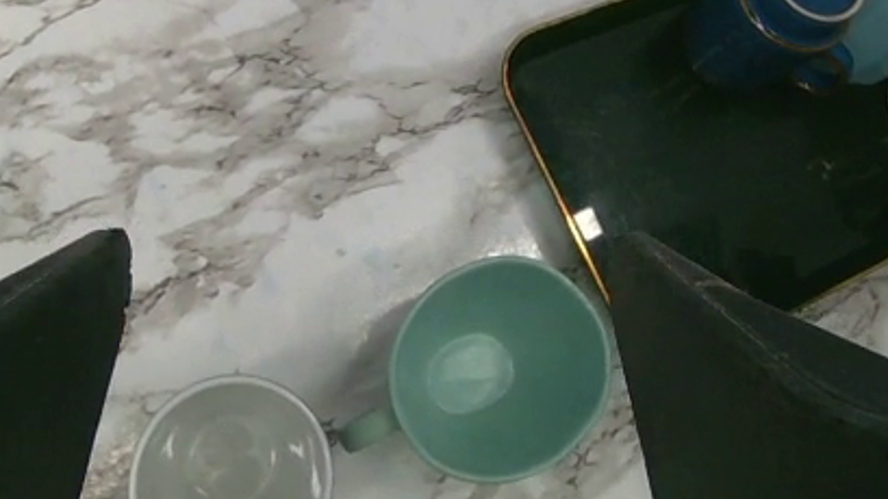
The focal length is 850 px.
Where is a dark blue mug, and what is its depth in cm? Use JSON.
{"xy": [771, 20], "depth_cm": 40.5}
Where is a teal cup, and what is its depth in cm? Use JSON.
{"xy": [500, 352], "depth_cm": 40.2}
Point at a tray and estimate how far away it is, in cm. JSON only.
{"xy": [780, 187], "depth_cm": 45.8}
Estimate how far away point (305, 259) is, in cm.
40.4
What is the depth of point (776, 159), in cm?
46.3
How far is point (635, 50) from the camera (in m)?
0.467
